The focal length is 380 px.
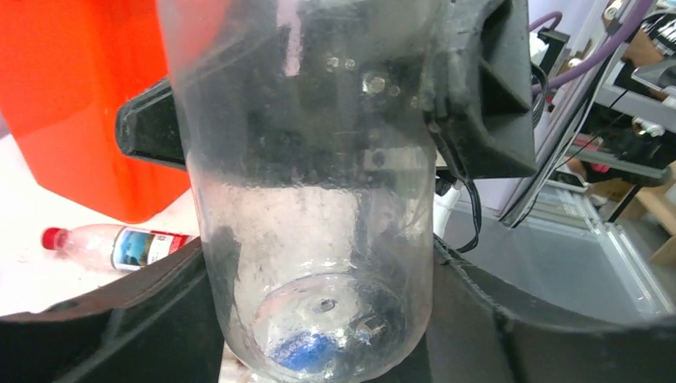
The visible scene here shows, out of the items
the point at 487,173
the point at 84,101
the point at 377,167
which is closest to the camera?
the point at 377,167

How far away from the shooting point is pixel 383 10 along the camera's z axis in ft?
0.257

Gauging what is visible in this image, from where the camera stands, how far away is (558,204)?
3.040ft

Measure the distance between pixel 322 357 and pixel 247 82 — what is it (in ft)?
0.238

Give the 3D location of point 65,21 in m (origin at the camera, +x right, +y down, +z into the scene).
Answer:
(-0.294, -0.184, 0.405)

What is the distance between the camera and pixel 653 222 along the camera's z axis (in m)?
2.340

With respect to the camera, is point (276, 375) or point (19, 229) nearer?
point (276, 375)

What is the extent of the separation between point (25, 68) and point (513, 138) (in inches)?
23.37

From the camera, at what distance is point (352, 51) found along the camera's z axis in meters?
0.080

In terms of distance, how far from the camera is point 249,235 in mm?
96

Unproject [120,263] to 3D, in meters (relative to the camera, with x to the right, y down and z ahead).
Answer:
(-0.301, 0.100, 0.519)

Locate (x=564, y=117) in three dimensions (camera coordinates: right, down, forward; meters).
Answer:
(0.403, -0.132, 0.664)

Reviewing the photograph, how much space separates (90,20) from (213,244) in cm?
42.3

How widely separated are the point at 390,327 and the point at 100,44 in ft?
1.518

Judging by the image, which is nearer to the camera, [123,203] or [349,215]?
[349,215]

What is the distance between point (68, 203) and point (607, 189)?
6.483 ft

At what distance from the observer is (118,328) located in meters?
0.066

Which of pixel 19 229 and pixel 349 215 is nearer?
pixel 349 215

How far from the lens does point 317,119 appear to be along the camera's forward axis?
0.085 meters

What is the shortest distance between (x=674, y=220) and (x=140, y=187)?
2668 mm

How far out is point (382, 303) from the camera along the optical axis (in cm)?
10.3

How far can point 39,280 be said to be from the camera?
51.1cm

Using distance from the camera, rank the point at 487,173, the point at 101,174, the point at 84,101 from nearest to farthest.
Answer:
the point at 487,173, the point at 84,101, the point at 101,174
